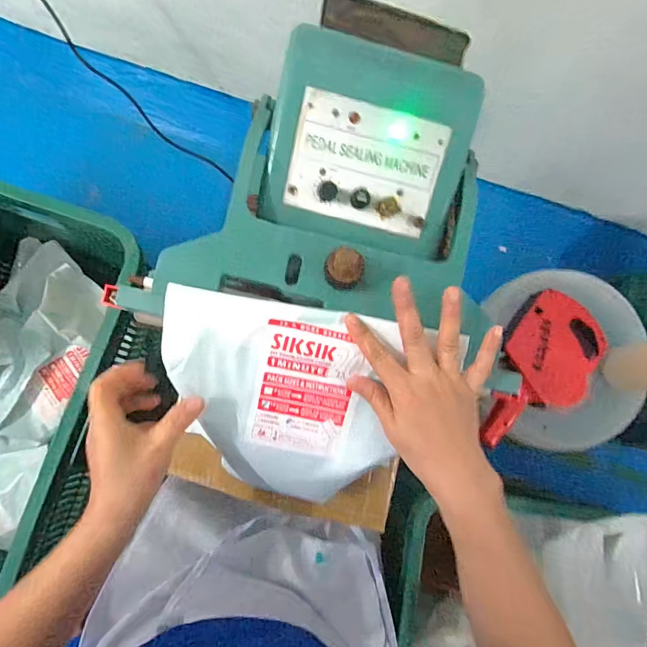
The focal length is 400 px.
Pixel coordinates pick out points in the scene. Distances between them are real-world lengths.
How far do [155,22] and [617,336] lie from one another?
1190 mm

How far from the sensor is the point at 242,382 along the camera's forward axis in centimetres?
35.0

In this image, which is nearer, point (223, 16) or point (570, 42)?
point (223, 16)

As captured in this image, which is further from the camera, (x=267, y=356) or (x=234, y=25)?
(x=234, y=25)

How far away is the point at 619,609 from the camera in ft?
1.491

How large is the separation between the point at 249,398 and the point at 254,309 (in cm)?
8.4

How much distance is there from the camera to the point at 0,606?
0.852 ft

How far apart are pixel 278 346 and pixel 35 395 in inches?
19.41

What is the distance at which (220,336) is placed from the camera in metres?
0.332

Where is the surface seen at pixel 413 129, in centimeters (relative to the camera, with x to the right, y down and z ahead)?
(7.7, -16.6, 36.1)

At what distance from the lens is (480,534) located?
29.2 centimetres

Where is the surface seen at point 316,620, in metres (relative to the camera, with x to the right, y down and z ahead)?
(-0.009, 0.328, 0.412)

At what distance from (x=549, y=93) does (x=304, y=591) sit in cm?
137.8

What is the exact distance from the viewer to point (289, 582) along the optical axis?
43.1 cm

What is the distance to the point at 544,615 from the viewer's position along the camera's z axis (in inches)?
11.48

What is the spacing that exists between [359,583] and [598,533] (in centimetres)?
29.2

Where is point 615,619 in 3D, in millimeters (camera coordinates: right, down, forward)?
(350, 355, 454)

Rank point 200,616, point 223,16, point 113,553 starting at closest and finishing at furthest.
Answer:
point 113,553
point 200,616
point 223,16

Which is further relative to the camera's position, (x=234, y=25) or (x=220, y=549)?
(x=234, y=25)

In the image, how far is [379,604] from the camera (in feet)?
1.490

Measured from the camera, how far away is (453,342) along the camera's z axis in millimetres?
322

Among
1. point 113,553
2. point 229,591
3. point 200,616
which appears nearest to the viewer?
point 113,553
